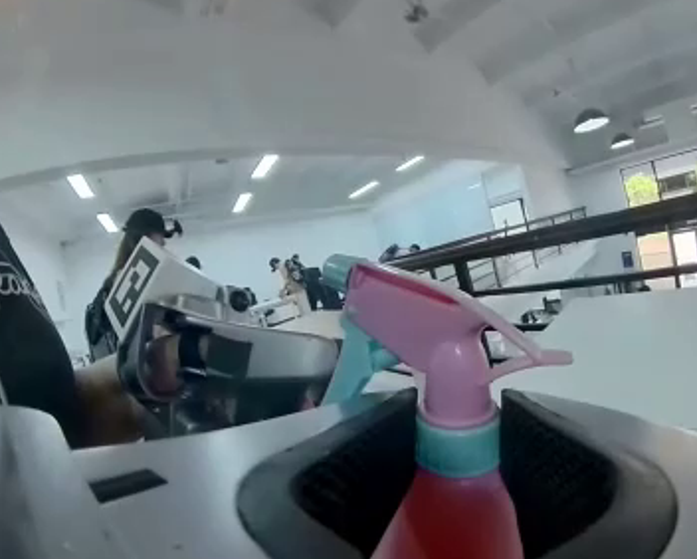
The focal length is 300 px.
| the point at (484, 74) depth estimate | 4.20m |
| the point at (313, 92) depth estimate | 2.87m |
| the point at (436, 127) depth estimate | 3.74m |
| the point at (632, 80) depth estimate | 3.37m |
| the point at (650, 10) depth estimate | 1.77m |
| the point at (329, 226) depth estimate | 8.78m |
